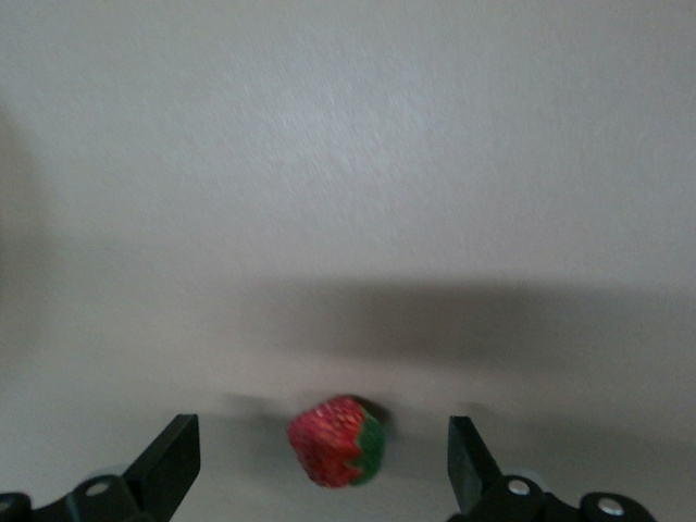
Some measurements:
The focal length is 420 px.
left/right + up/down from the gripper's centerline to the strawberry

Right by 0.5 centimetres, down by 0.3 centimetres.

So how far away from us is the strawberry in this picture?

15.8 centimetres.

